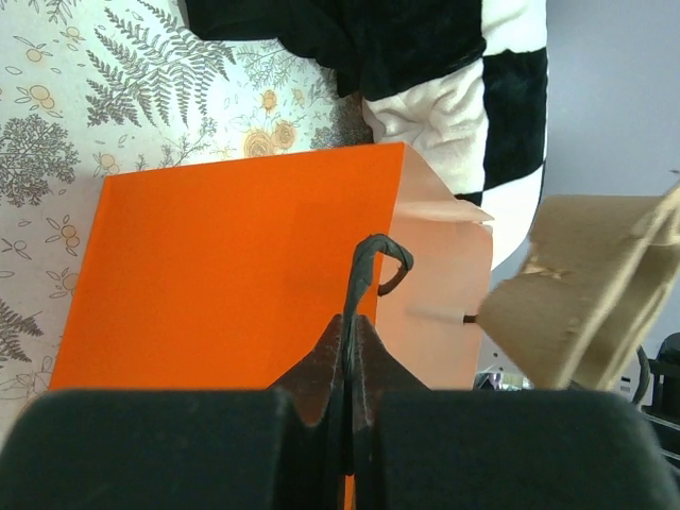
Relative to the camera, the orange bag at (225, 276) sits at a depth of 243 mm.
Pixel (440, 455) lies at roughly 31 mm from the camera.
From the camera's viewpoint, the farther of pixel (123, 156) and pixel (14, 265) is pixel (123, 156).
From the viewpoint of this photo, pixel (498, 116) is 500 mm away.
